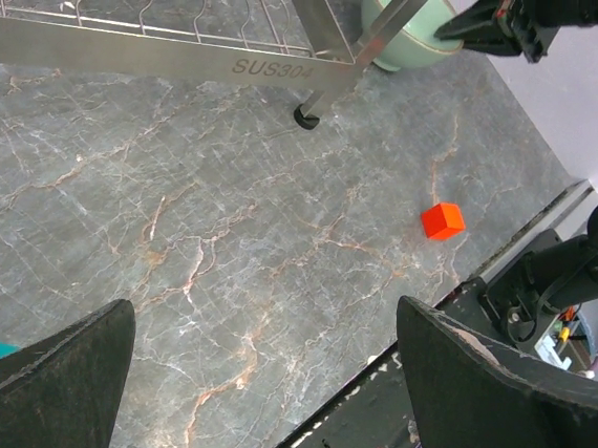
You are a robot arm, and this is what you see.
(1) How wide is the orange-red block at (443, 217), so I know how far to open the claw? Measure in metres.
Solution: 0.036 metres
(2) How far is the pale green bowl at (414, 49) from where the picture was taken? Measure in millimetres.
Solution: 465 millimetres
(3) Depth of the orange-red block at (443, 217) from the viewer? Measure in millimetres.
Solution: 407 millimetres
